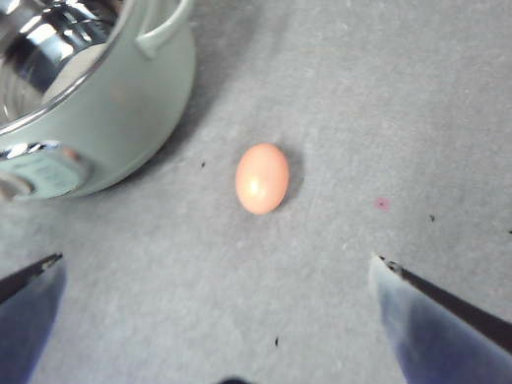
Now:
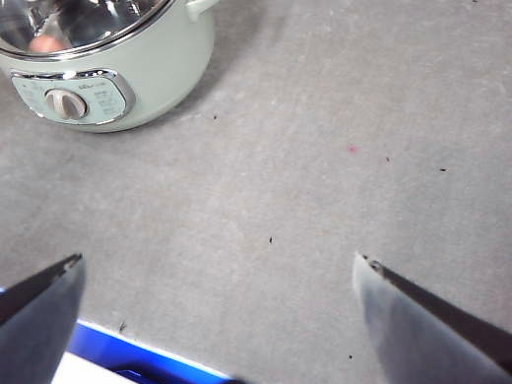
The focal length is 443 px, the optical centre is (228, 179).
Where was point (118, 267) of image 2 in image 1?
[93, 376]
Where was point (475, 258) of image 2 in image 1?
out of view
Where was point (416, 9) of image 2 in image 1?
out of view
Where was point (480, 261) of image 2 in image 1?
out of view
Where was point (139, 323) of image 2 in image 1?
out of view
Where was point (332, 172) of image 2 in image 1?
[355, 240]
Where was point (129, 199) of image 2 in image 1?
[104, 282]
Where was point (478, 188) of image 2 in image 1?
out of view
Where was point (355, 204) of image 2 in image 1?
hidden
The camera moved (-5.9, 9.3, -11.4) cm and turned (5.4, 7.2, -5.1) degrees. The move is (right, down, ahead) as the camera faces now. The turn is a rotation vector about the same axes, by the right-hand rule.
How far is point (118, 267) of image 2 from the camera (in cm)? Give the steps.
Match in image 1: (93, 376)
Lens distortion: small
Without the rotation = (93, 376) rotated by (-5.4, -7.2, 5.1) degrees = (0, 423)
Parallax in y = 423 − 267 = 156 px
Pixels from centre = 423 − 179 = 244 px
Depth = (focal length × move down − pixels from centre × move ahead) ÷ parallax = (443 × 9.3 − 244 × (-11.4)) ÷ 156 = (4119.9 − (-2781.6)) ÷ 156 = 6901.5 ÷ 156 = 44.2 cm
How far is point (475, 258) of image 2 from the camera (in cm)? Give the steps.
Match in image 1: out of view, so can't triangulate
Estimated depth ≈ 39.8 cm
